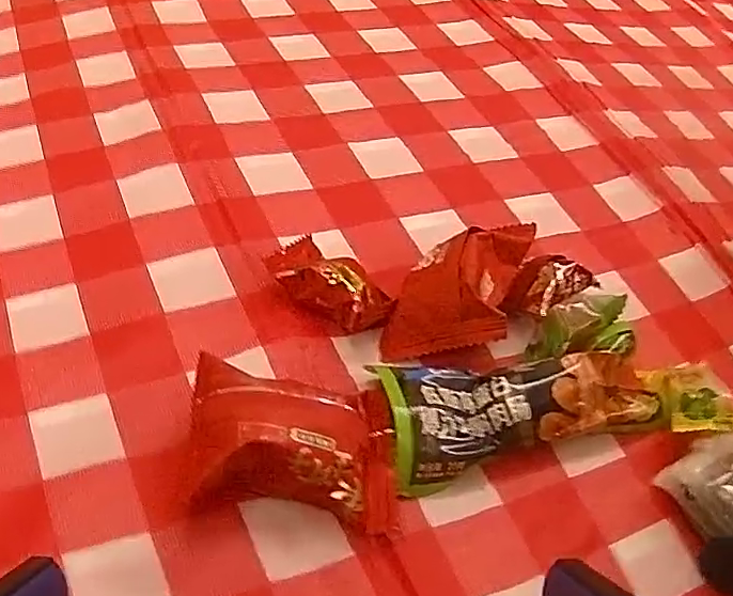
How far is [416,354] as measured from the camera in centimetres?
29.0

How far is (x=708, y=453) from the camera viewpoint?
0.261m

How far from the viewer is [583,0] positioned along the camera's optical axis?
0.578 metres

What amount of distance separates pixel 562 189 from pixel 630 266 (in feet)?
0.184

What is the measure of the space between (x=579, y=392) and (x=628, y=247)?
12.7 centimetres

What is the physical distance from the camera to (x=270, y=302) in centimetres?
29.8

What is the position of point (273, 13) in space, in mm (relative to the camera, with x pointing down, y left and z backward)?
(-177, 55, -471)

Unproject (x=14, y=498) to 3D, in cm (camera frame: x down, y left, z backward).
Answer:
(6.1, 11.0, -22.7)

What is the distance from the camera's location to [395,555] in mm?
236

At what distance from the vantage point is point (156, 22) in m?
0.440

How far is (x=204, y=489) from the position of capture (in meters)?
0.221

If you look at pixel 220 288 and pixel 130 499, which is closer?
pixel 130 499

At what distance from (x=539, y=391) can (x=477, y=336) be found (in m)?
0.032

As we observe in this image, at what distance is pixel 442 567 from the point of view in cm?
23.6

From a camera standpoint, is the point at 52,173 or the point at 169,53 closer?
the point at 52,173

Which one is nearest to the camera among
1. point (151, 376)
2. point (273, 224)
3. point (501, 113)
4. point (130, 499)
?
point (130, 499)

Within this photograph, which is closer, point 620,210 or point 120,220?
point 120,220

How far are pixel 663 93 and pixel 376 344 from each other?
31.3 cm

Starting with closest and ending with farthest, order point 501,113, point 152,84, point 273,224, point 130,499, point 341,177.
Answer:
point 130,499, point 273,224, point 341,177, point 152,84, point 501,113

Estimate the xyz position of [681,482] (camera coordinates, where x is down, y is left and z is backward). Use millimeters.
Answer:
(61, -110, -256)

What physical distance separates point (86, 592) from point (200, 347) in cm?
9.9

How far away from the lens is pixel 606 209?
1.258ft

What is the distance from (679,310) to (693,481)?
0.109m
